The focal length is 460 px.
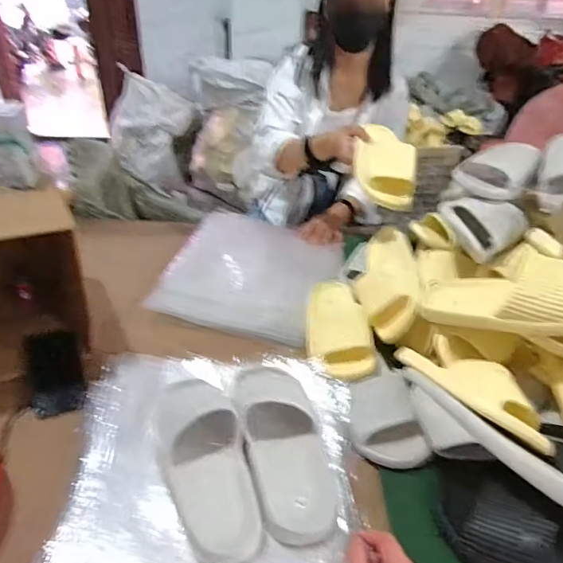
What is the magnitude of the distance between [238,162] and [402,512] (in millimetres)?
2245

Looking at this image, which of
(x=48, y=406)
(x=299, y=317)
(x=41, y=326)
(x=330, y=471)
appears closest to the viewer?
(x=330, y=471)

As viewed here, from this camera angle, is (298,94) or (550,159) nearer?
(550,159)

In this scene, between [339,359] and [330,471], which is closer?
[330,471]

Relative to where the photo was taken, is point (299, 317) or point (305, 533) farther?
point (299, 317)

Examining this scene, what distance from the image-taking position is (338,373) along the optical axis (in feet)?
2.30

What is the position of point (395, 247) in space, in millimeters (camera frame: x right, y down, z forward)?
(211, -60, 868)

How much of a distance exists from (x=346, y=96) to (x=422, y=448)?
1.04 metres

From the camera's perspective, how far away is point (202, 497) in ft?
1.68

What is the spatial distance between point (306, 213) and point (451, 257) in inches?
27.40

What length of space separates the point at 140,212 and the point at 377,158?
0.91m

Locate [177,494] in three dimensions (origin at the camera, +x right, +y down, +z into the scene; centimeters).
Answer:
(-12.4, 25.3, 51.4)

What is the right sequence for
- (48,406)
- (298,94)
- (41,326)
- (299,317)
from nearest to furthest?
1. (48,406)
2. (41,326)
3. (299,317)
4. (298,94)

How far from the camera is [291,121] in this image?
1265mm

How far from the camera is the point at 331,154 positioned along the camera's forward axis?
1067 millimetres

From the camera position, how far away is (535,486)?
48.9 cm

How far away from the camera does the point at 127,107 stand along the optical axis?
2673mm

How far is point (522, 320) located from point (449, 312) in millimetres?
106

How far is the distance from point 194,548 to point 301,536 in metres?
0.12

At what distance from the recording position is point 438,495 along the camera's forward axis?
547 millimetres

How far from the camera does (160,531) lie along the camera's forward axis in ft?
1.58

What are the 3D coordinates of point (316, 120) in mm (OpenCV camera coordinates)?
(94, -431, 1301)

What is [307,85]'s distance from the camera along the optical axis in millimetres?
1284
